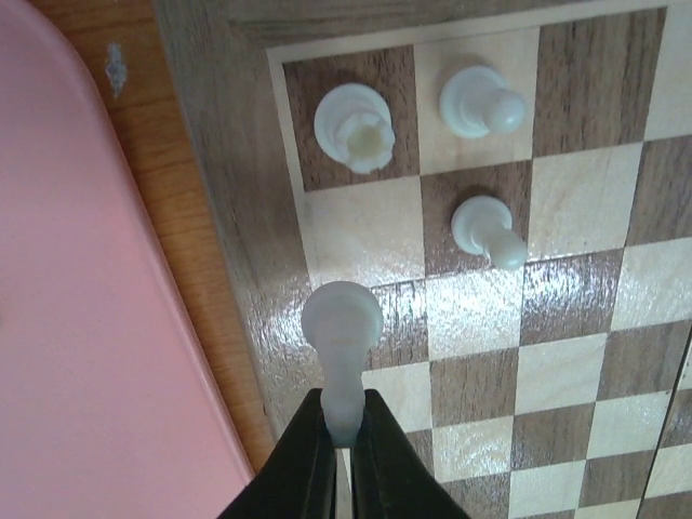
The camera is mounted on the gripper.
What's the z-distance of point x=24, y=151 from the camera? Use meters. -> Its depth is about 0.118 m.
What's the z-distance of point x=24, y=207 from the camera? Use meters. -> Its depth is about 0.125 m.
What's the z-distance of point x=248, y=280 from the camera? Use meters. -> Its depth is about 0.118 m.
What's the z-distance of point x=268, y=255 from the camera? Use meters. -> Its depth is about 0.115 m.
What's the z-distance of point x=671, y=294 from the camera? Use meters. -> Its depth is about 0.131 m.
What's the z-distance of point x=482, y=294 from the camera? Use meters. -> Its depth is about 0.126 m.
